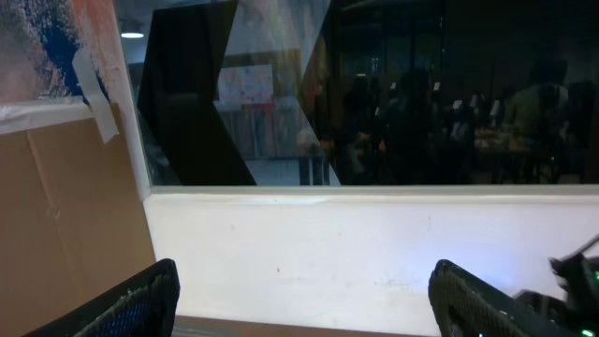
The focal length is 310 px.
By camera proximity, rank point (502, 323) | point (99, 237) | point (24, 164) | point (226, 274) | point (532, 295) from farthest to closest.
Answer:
point (226, 274), point (99, 237), point (24, 164), point (532, 295), point (502, 323)

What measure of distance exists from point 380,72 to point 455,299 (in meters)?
0.62

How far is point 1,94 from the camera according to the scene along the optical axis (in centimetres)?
48.5

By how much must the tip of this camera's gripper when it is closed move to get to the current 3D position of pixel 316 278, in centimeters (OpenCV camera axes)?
(3.9, 23.8, 66.0)

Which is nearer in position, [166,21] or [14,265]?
[14,265]

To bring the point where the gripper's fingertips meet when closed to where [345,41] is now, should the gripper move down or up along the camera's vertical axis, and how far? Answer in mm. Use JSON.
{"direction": "up", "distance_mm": 301}

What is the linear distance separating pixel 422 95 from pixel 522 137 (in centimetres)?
22.1

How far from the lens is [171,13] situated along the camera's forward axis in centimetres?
69.4

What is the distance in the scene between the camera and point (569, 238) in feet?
2.03

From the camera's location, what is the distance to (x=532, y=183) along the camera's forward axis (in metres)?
0.64

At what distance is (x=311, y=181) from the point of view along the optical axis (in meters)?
0.73

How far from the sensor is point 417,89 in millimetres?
633

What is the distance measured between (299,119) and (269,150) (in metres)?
0.10

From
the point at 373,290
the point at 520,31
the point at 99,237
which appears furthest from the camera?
the point at 373,290

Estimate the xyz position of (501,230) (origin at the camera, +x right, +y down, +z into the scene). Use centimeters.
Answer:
(42.4, 13.1, 63.9)

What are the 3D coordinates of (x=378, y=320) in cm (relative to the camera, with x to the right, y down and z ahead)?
(19.2, 37.8, 75.4)

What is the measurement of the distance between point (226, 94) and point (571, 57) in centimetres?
70.2

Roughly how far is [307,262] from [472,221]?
38.4 cm

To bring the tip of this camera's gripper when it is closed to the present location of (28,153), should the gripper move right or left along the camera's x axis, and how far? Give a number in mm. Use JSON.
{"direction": "left", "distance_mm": 469}

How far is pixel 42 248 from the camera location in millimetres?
534

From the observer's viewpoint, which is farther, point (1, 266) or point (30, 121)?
point (30, 121)

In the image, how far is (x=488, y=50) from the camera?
589 mm

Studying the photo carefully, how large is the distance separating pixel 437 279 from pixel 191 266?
836 mm

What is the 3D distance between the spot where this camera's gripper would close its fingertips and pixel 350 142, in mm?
613

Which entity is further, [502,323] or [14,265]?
[14,265]

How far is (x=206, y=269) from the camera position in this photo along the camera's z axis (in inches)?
32.03

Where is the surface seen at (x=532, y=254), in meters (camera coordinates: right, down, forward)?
(0.492, 0.181, 0.641)
